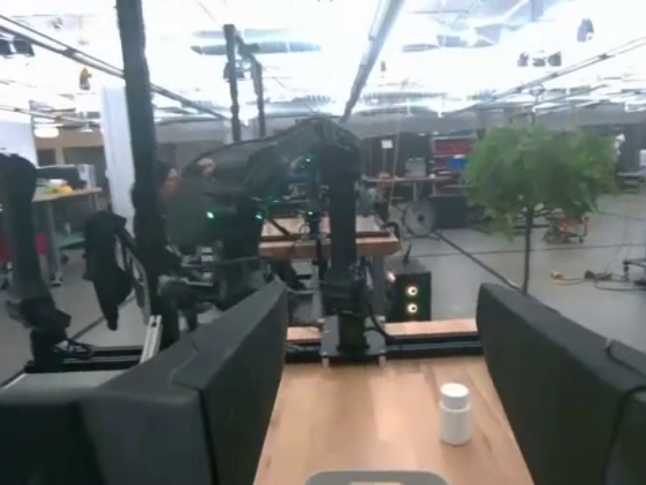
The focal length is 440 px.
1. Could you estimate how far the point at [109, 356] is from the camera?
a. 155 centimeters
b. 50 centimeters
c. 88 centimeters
c. 88 centimeters
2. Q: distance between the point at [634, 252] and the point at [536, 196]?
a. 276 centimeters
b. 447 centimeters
b. 447 centimeters
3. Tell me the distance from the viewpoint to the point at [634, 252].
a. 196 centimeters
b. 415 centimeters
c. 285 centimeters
b. 415 centimeters
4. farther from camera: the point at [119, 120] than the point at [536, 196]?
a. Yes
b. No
a. Yes
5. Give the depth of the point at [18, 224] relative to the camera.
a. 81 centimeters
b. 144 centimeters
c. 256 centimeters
a. 81 centimeters
